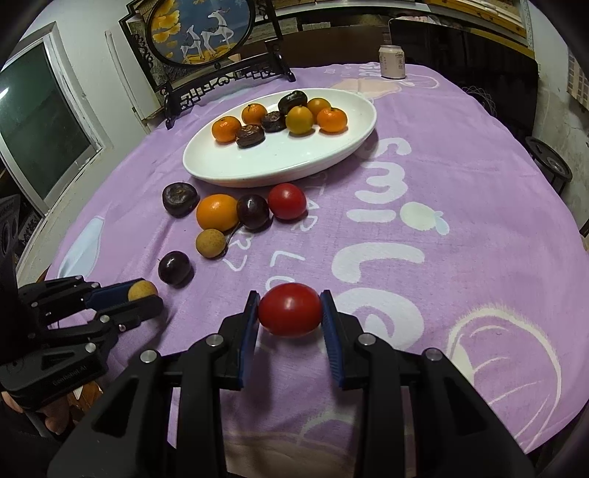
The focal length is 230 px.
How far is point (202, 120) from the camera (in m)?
0.44
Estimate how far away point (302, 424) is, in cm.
9.3
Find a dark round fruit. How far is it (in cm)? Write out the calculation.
Pixel: (252, 206)
Opposite edges: (253, 194), (253, 229)
Apparent span = 229 - 194 = 35 px
Real span ~ 3.0 cm
Distance = focal length * real span / apparent span = 230 * 3.0 / 35 = 19.7 cm
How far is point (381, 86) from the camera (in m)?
0.36
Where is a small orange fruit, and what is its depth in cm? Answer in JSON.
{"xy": [217, 210], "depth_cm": 18.5}
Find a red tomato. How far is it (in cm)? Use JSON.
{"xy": [291, 311], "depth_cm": 10.1}
